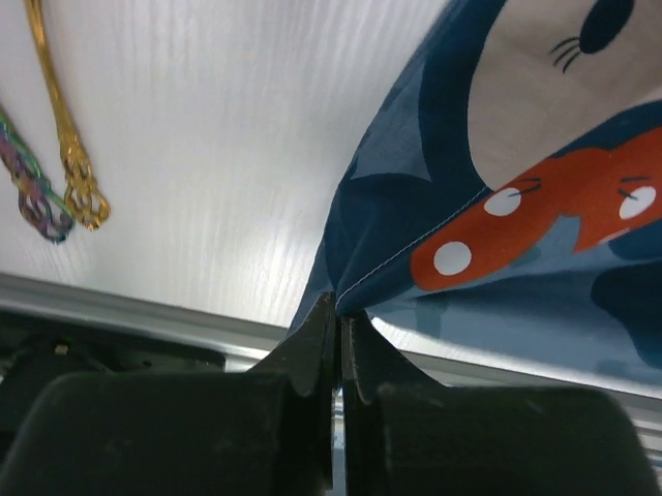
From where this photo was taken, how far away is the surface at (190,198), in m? 0.185
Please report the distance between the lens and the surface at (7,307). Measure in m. 0.243
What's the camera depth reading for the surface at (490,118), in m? 0.151
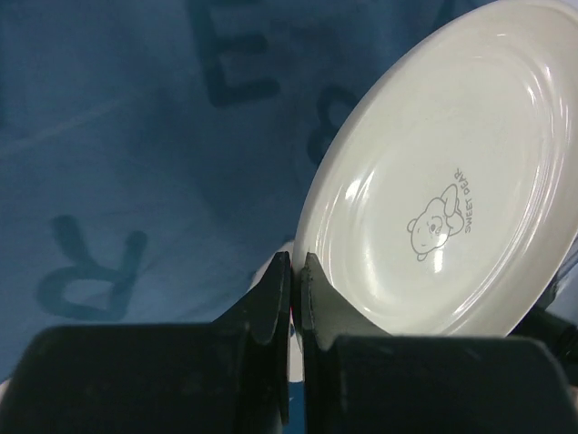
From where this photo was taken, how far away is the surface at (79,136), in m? 0.169
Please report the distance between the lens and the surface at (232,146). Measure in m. 0.208
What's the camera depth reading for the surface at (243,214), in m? 0.225
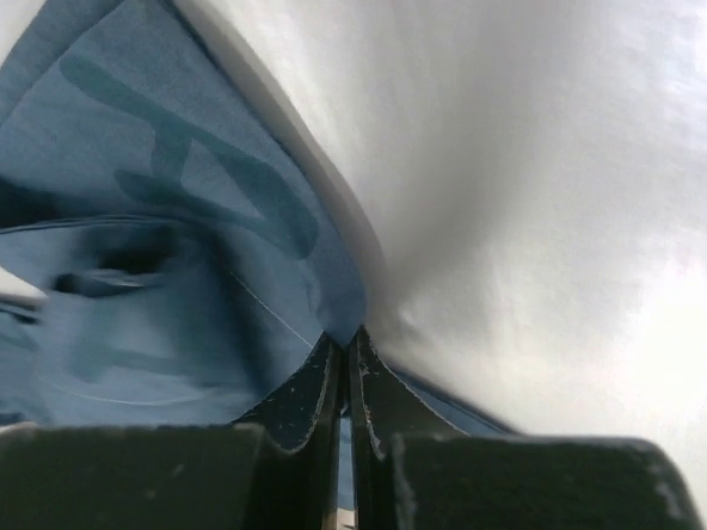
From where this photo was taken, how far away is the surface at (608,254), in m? 0.096
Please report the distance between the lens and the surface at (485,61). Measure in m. 0.076
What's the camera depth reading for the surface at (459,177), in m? 0.093
